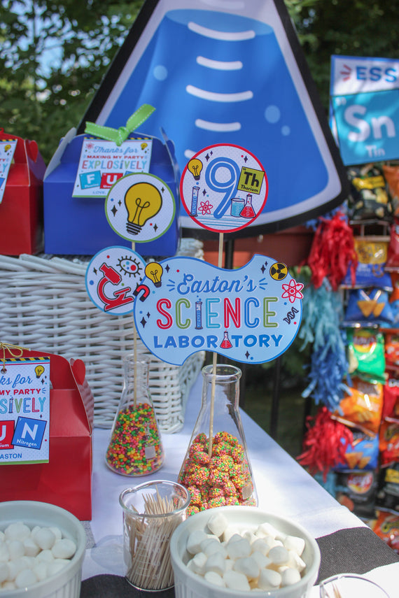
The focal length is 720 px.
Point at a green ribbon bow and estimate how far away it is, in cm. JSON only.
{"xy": [122, 130], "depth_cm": 93.2}
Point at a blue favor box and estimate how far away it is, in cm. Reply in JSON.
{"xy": [89, 211], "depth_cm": 89.5}
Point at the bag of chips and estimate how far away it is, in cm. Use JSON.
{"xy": [369, 194], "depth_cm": 137.2}
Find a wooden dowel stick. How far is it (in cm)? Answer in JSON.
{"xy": [214, 363], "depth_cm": 71.7}
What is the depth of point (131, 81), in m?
1.09
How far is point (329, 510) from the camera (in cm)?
76.4
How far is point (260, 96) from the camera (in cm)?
109.7
